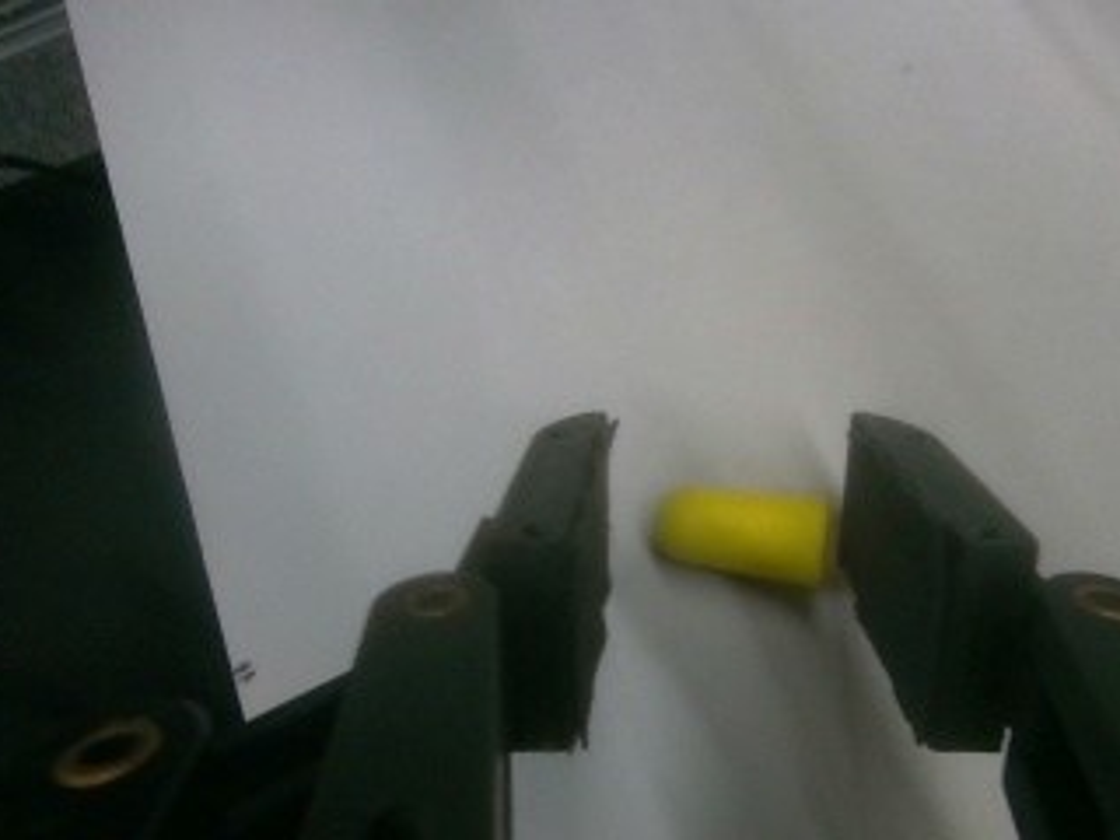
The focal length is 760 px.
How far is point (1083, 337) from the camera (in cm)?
12.4
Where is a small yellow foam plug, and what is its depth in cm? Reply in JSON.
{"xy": [743, 533], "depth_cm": 10.5}
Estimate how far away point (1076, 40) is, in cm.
14.0
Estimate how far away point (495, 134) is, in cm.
14.2
